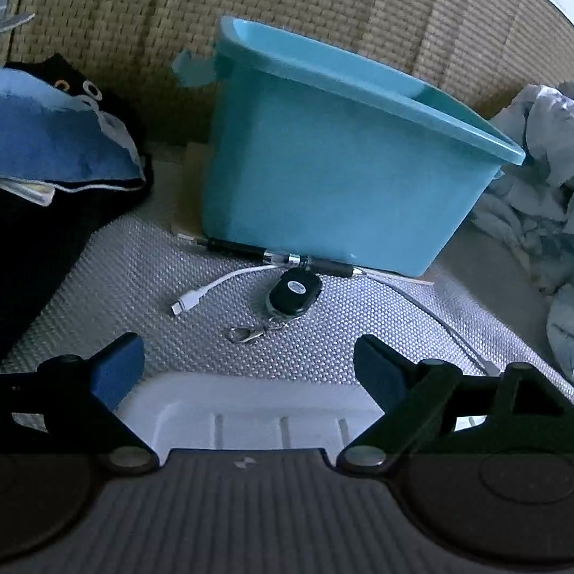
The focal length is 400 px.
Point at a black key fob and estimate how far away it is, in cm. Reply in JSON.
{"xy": [296, 290], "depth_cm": 27.8}
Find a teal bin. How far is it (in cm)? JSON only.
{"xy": [338, 156], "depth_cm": 26.3}
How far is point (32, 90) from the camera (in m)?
0.281
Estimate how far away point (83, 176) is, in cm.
26.9
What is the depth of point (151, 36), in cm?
40.7
